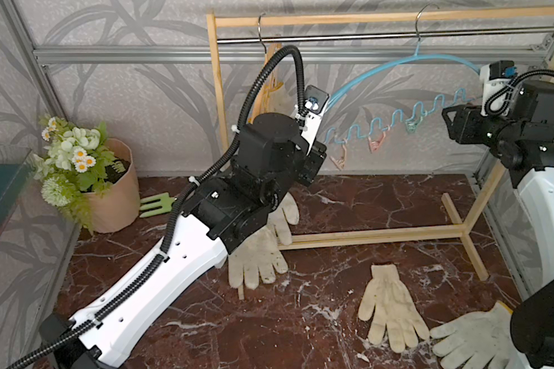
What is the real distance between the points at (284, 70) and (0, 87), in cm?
63.3
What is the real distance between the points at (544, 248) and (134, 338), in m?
0.53
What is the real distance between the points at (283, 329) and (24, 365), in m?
0.60
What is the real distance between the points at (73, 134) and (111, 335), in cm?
56.4
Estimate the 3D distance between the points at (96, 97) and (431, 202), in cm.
95.0
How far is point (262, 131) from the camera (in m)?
0.48
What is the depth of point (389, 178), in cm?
122.1
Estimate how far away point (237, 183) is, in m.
0.52
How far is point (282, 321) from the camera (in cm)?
93.8
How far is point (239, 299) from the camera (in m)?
0.97
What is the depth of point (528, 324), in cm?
52.6
